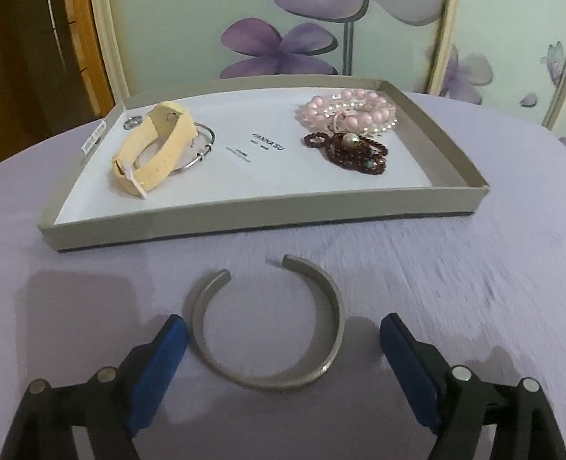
1. What is the Euclidean distance between point (241, 369) and point (411, 225) (m)?
0.126 m
2. What's the range from the camera to point (221, 432) (m)?
0.085 m
3. What is the depth value of point (421, 329) (m)?
0.114 m
4. If I drew a straight line from point (199, 211) to point (421, 329), how long would it be (m)?
0.123 m
5. Estimate the distance that separates point (172, 401) and point (227, 242). Report lengths in m.
0.087 m
6. Under 0.07 m from the camera, point (241, 369)? Answer yes or no.
no
7. Can you tell how far point (227, 242) is from the camera (m)?
0.147 m
8. Is point (199, 211) at less than 0.3 m from the camera? Answer yes or no.
yes
